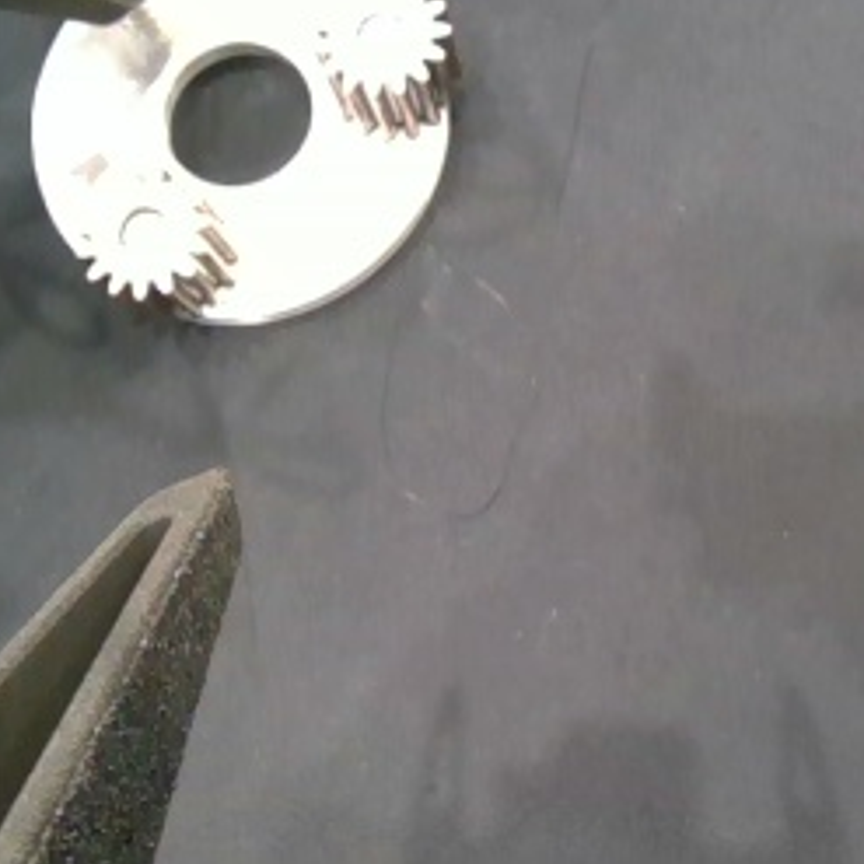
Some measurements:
**Question:** Would the gear at (x=386, y=54) go between two walls 96 millimeters apart?
**Answer:** yes

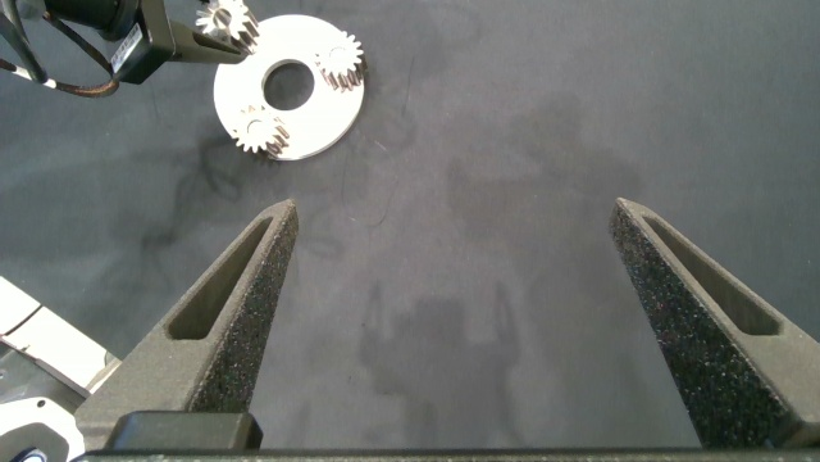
**Question:** Would the silver toothed gear at (x=260, y=134) go between two walls 63 millimeters apart?
**Answer:** yes

